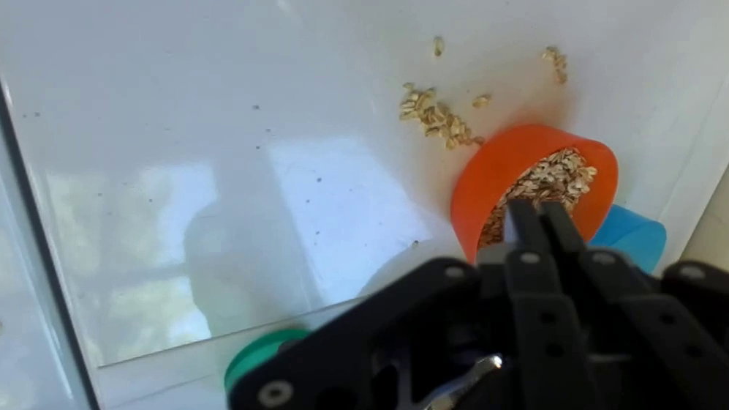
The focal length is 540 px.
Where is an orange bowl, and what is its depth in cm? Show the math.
Position in the image: (478, 182)
Edges: (450, 200), (617, 170)
Apparent size = sqrt((617 - 450)^2 + (200 - 170)^2) = 170 px
True size ≈ 11.4 cm
Distance from the camera = focal length * true size / apparent size = 540 * 11.4 / 170 = 36.2 cm
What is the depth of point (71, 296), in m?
0.255
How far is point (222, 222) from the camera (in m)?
0.274
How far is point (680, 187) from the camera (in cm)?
54.2
